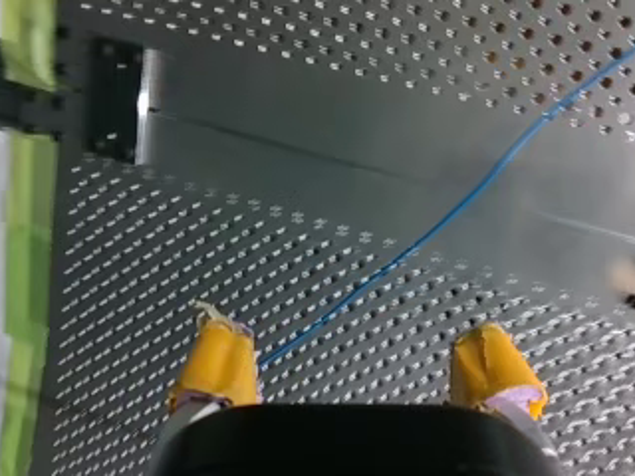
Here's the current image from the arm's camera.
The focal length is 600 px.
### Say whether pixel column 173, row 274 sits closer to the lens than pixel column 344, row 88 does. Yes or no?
no

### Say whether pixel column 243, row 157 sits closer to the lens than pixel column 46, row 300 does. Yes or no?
yes

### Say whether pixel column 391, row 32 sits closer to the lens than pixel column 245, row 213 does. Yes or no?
yes

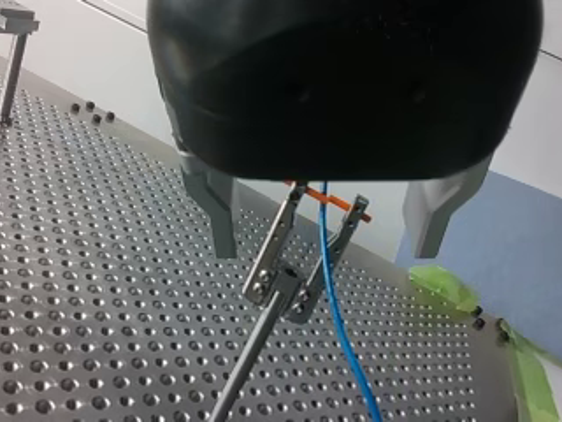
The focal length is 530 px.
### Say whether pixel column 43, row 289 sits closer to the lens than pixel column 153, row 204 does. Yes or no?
yes

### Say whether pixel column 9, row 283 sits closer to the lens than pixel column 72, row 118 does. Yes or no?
yes

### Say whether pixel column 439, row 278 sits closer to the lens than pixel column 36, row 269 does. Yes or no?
no

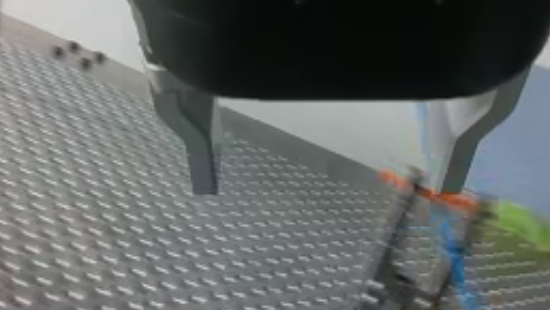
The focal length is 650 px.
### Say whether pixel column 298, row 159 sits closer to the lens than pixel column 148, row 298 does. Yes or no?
no

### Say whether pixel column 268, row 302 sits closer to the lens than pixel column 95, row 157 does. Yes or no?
yes

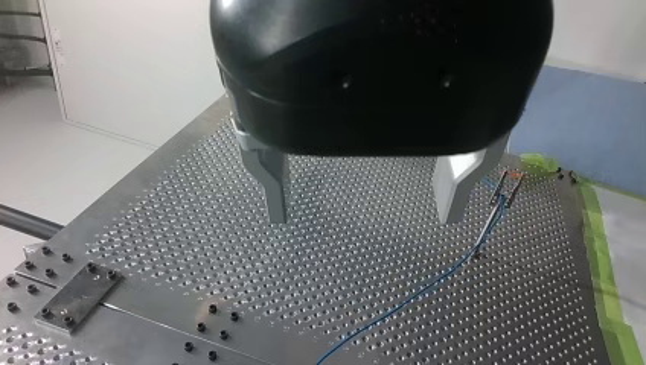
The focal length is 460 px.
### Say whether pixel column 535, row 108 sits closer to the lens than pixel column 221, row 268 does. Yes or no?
no

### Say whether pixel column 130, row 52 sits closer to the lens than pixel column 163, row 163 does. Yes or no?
no

